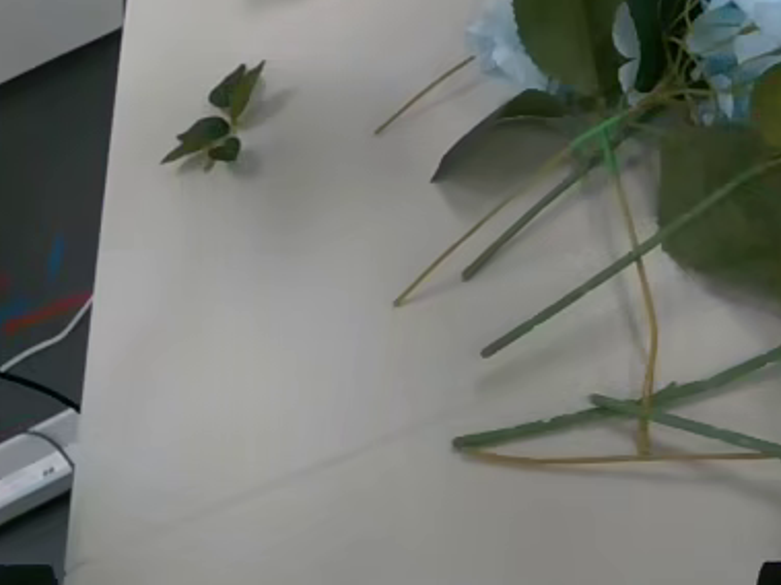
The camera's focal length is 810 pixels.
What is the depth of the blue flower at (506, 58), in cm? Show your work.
Physical size ≈ 6.1 cm
Edge pixels: (482, 5), (520, 90)
Apparent size = sqrt((520 - 482)^2 + (90 - 5)^2) = 93 px
Depth = focal length * physical size / apparent size = 810 * 6.1 / 93 = 53.1 cm
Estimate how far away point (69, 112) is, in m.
2.511
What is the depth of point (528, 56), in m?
0.508
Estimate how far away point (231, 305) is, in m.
0.552
